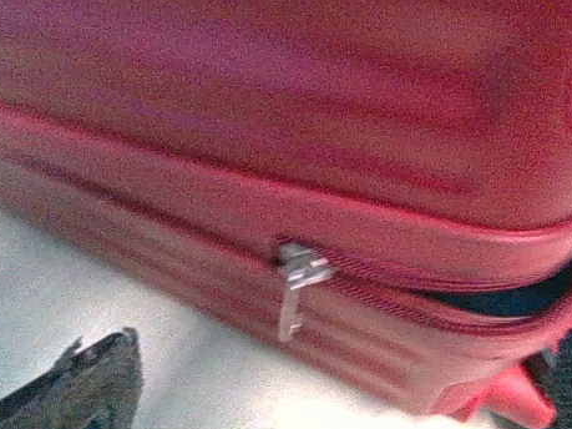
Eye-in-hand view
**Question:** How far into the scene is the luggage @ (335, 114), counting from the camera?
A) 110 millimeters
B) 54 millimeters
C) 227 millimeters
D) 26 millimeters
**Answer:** A)

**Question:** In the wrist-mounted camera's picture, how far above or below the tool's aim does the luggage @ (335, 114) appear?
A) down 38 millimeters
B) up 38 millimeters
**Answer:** B)

